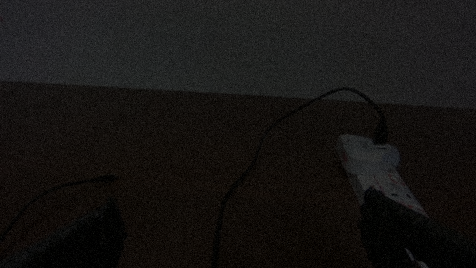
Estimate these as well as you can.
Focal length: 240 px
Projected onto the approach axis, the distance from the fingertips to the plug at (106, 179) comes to 8.5 in.
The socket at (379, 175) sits 11.6 in from the gripper's fingertips.
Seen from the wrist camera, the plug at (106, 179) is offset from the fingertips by 7.4 in left.
